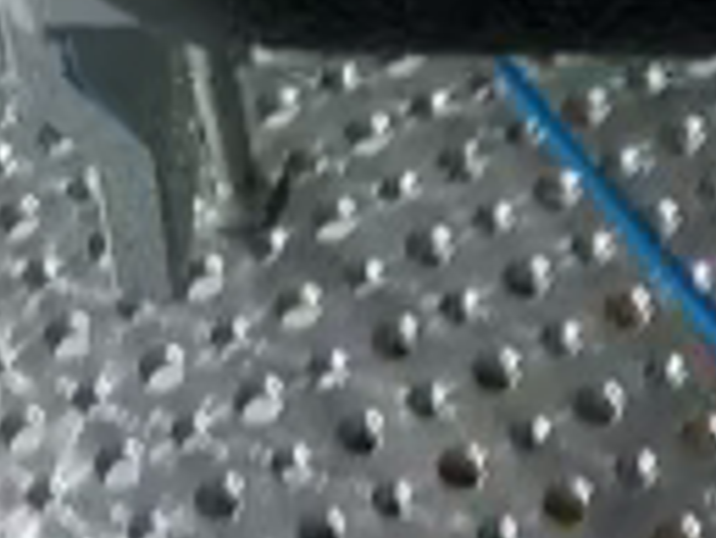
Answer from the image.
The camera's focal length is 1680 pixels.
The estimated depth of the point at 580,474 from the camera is 31cm.
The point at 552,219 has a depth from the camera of 33cm.
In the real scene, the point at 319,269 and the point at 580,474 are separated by 6cm, point to point.
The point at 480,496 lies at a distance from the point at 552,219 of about 6cm.
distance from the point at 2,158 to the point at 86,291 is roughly 4cm
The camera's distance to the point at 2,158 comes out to 34cm.
